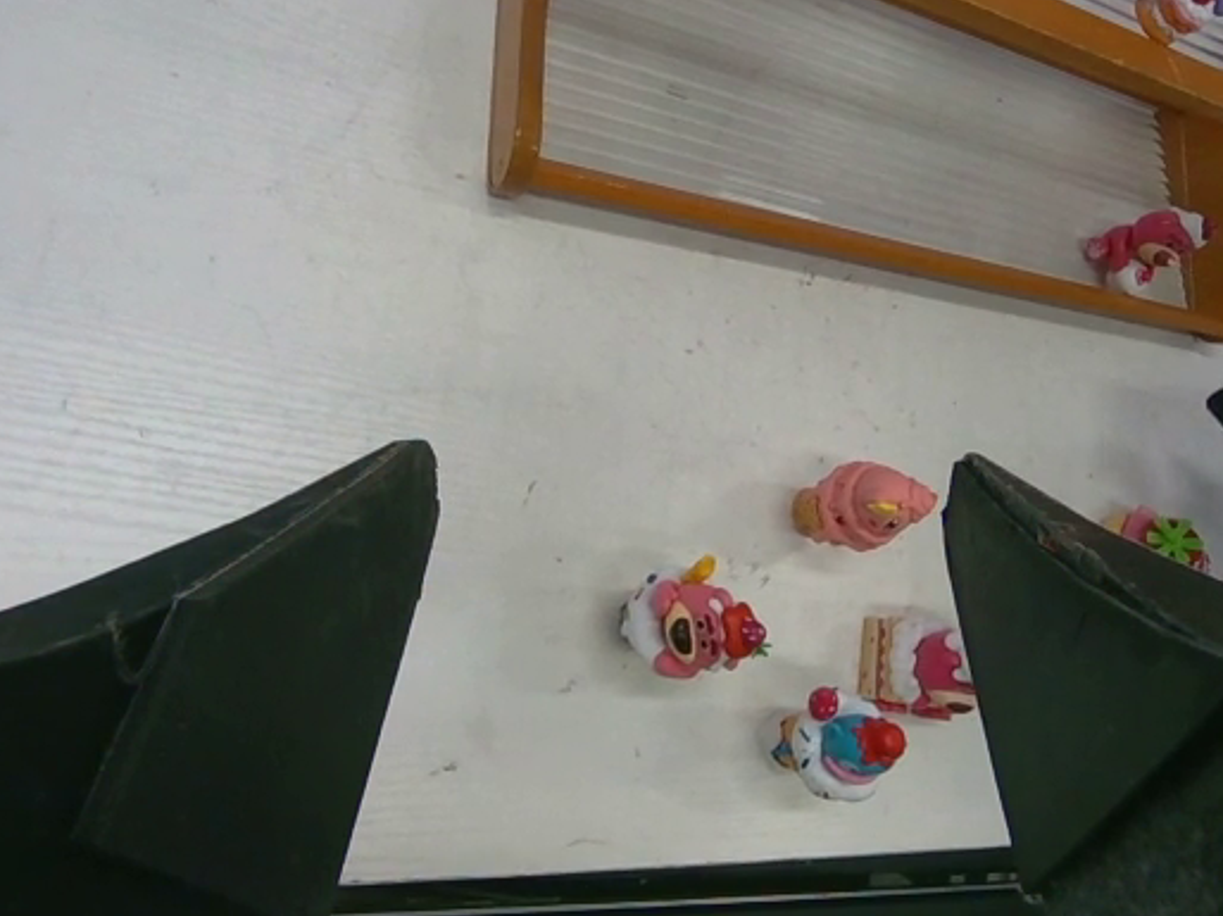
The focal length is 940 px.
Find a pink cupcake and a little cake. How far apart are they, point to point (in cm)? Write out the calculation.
Pink cupcake: at (867, 503), depth: about 37.6 cm
Little cake: at (922, 662), depth: about 40.5 cm
Offset across the image: about 7.9 cm
Depth offset = 40.5 - 37.6 = 2.9 cm
Distance = sqrt(offset across the image^2 + depth offset^2) = sqrt(7.9^2 + 2.9^2) = 8.4 cm
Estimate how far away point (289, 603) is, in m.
0.100
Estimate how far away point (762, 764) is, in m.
0.394
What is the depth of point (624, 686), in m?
0.373
